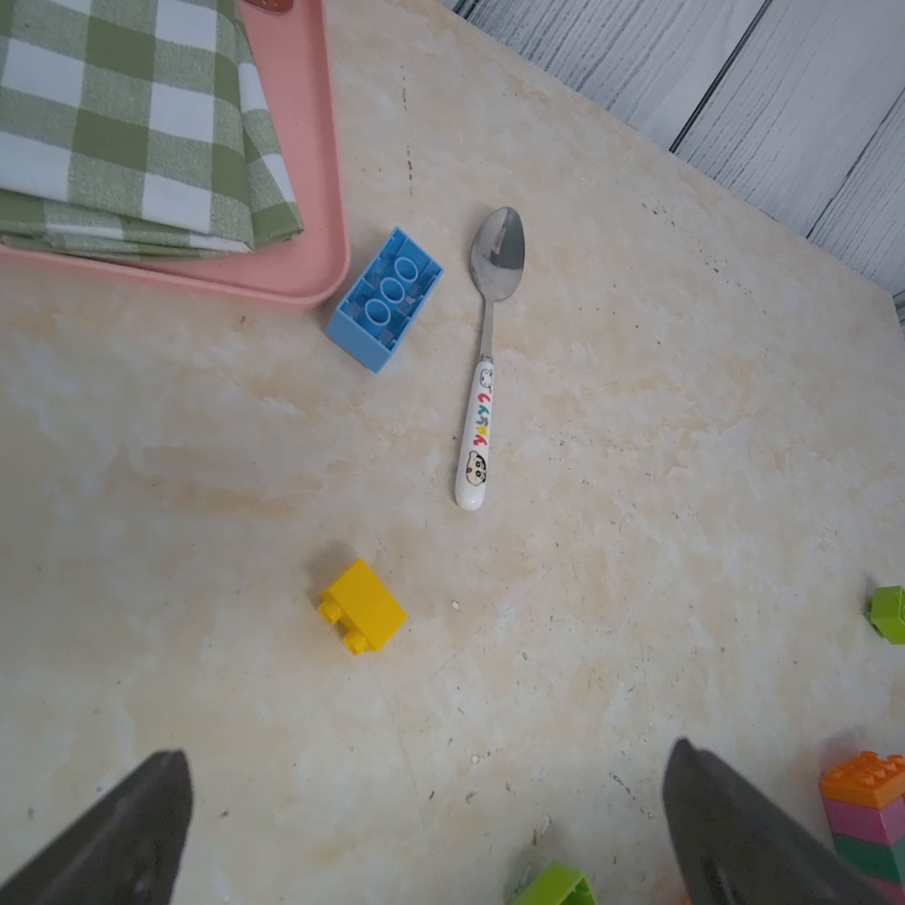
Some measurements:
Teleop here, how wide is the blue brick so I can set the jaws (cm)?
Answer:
Side to side, the width of the blue brick is about 3.2 cm.
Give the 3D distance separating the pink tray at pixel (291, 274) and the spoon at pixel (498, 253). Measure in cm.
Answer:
The Euclidean distance from the pink tray at pixel (291, 274) to the spoon at pixel (498, 253) measures 12.9 cm.
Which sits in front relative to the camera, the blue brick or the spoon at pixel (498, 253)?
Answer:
Looking at the blue brick and the spoon at pixel (498, 253), what sits nearer the lens is the blue brick.
